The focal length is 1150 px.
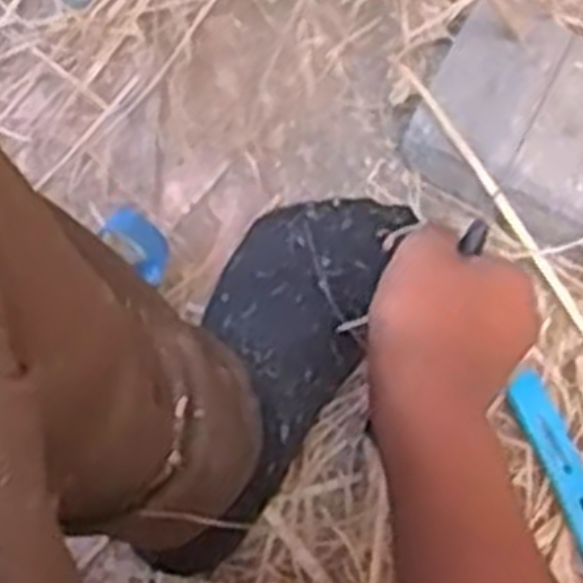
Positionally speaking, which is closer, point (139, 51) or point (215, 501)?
point (215, 501)

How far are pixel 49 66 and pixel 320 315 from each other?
0.244 metres

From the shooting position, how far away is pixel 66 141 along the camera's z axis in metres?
0.727

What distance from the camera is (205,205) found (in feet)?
2.351

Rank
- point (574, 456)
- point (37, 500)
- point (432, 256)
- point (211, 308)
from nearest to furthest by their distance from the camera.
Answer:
point (37, 500) < point (432, 256) < point (574, 456) < point (211, 308)

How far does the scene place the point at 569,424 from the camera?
651mm

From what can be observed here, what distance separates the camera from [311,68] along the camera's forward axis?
2.378ft

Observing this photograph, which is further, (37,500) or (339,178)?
(339,178)

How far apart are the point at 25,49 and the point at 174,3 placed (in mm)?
97

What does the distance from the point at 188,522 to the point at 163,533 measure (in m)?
0.014

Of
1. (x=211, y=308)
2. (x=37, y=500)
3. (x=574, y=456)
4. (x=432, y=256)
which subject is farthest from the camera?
(x=211, y=308)

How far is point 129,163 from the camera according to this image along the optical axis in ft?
2.377

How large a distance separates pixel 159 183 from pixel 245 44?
0.106 m

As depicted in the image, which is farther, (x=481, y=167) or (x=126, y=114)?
(x=126, y=114)

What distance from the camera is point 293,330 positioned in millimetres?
634

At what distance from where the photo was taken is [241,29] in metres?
0.737

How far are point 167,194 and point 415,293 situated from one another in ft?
0.796

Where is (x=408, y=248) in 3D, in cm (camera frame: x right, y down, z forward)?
(5.6, -2.1, 54.5)

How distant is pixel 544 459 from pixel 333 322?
137 mm

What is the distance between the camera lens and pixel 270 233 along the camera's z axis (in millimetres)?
688

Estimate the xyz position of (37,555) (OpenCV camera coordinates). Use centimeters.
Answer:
(-6.6, 6.8, 30.7)

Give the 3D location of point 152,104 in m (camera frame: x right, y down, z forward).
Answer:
(-0.087, -0.117, 0.731)

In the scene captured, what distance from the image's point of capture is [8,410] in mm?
301
